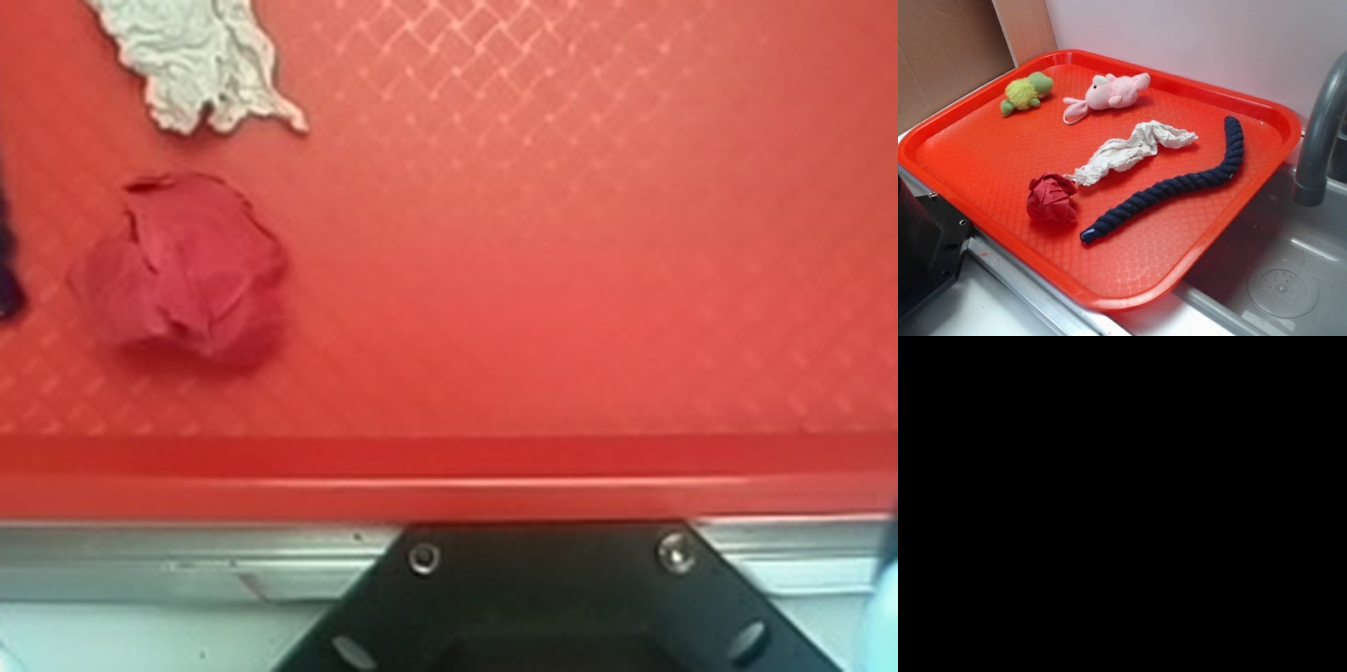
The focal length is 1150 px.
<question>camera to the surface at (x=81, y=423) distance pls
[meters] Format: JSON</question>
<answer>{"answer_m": 0.284}</answer>
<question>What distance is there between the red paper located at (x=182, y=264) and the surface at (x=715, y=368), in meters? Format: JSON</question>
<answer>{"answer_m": 0.131}</answer>
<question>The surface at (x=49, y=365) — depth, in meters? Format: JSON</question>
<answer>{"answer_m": 0.283}</answer>
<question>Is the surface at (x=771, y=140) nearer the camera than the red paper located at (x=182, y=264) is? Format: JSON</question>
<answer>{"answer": false}</answer>
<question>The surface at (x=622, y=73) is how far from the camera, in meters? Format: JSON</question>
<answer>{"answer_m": 0.279}</answer>
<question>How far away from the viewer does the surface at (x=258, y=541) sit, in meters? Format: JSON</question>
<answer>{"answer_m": 0.284}</answer>
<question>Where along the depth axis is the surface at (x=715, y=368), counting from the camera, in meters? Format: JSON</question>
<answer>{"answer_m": 0.283}</answer>
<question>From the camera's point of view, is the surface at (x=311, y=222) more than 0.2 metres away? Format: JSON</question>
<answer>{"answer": true}</answer>
